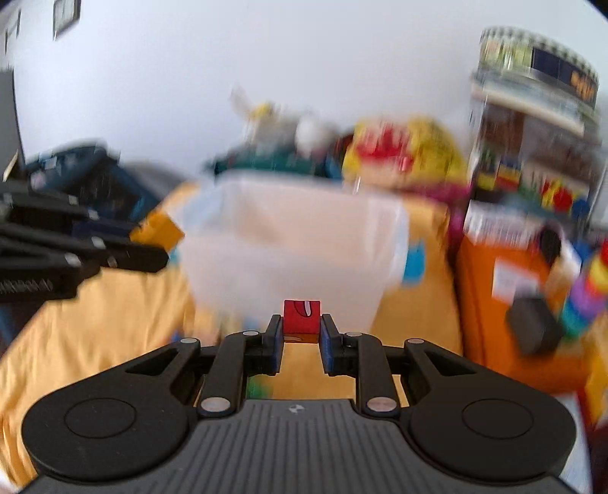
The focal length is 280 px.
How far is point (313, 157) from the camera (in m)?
0.664
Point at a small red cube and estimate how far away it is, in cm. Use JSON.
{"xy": [302, 317], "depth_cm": 14.2}
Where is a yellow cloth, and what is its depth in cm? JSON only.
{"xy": [95, 323], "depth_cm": 32.8}
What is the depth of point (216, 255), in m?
0.293
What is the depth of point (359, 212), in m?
0.384
